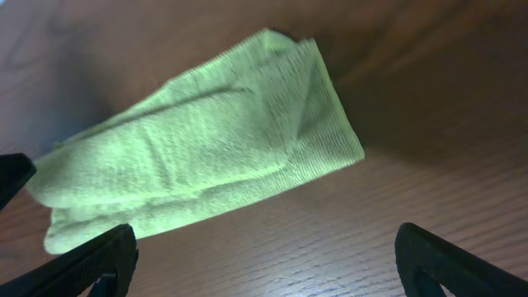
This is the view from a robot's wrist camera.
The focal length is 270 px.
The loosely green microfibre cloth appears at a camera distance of 20.9 cm.
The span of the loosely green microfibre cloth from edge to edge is 12.0 cm.
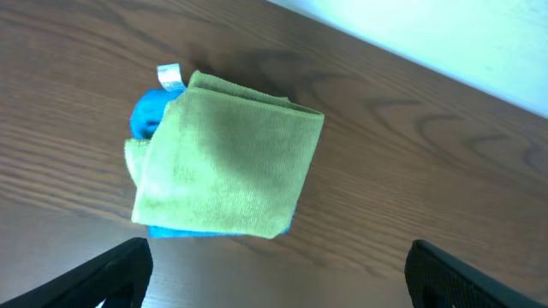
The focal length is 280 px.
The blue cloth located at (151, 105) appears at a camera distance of 26.4 cm.
